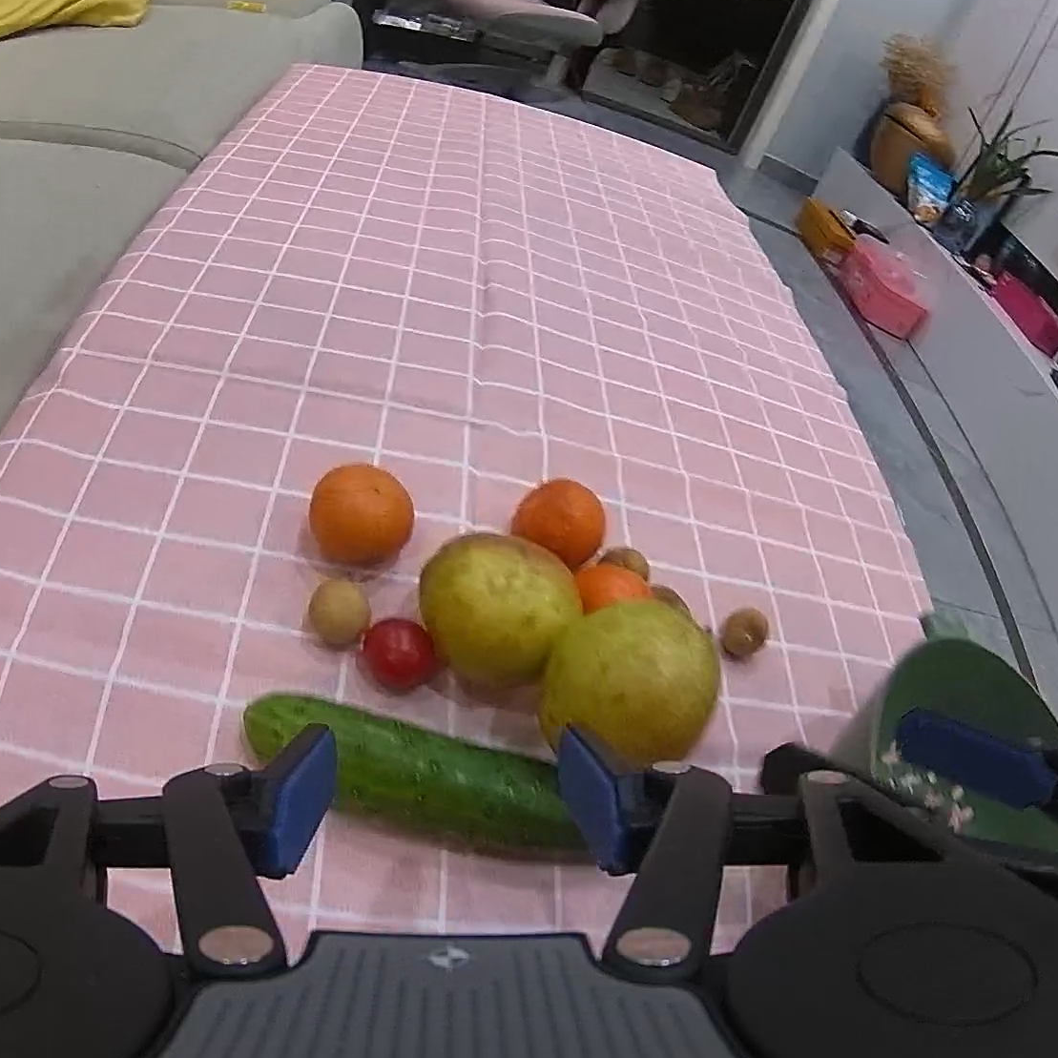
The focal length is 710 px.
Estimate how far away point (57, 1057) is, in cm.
4.0
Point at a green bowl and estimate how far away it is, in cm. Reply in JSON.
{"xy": [955, 679], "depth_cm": 29.9}
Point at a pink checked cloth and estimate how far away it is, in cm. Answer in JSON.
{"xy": [478, 296], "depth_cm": 49.0}
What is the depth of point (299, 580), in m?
0.315
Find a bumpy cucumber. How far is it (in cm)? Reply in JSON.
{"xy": [414, 777], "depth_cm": 24.0}
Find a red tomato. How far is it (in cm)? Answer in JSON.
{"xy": [398, 653], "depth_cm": 28.3}
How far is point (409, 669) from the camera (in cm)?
28.4
